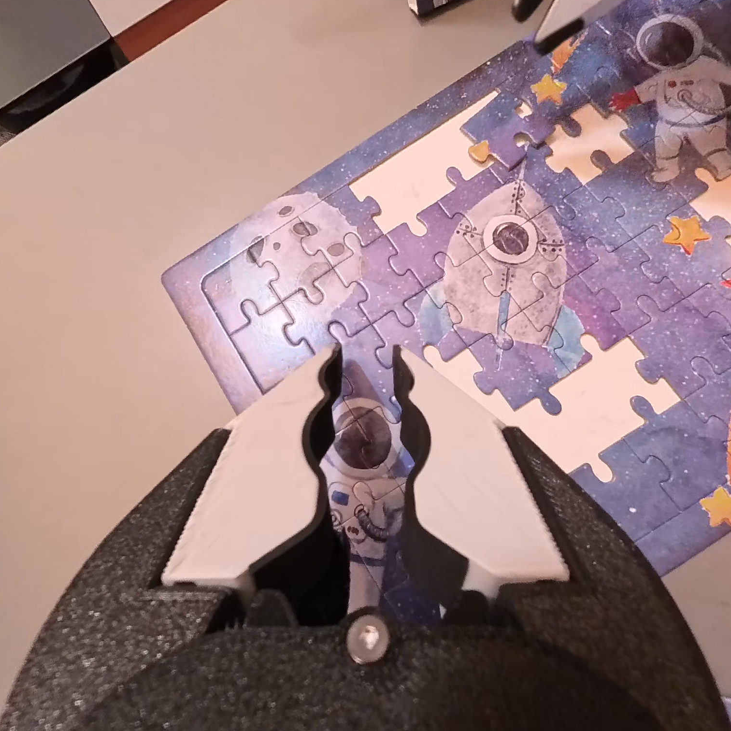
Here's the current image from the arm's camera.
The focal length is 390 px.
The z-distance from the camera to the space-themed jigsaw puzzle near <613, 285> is 15.9 cm.
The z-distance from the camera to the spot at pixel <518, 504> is 7.3 cm.
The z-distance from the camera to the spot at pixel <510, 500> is 7.4 cm.
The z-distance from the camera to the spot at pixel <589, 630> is 5.3 cm.
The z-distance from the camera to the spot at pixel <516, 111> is 18.3 cm.
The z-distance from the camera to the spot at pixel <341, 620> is 14.2 cm.
